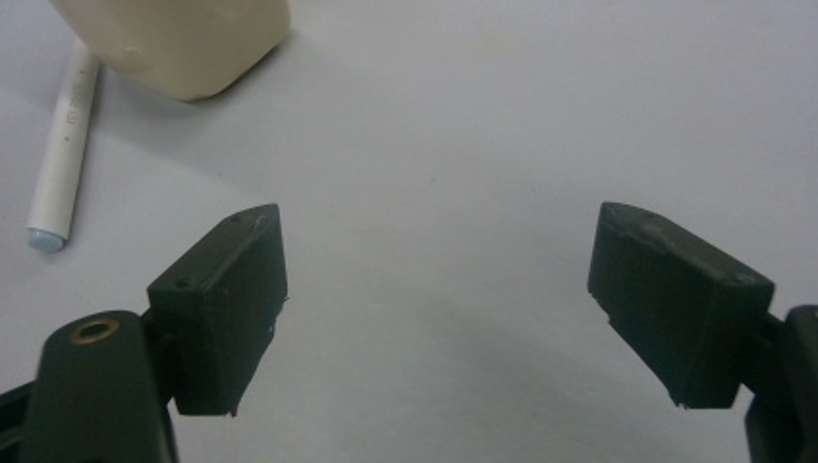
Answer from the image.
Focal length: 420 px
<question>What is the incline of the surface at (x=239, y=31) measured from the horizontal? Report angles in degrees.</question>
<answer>89</answer>
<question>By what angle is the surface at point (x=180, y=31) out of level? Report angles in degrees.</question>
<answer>90</answer>
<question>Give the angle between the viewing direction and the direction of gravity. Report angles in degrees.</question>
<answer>32</answer>
